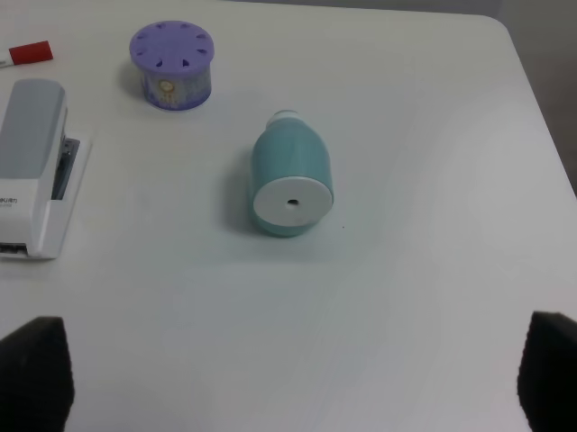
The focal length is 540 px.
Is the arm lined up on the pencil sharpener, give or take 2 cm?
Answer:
no
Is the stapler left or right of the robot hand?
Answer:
left
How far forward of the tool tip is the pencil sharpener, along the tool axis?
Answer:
25.6 cm
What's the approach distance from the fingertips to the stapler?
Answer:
27.6 cm
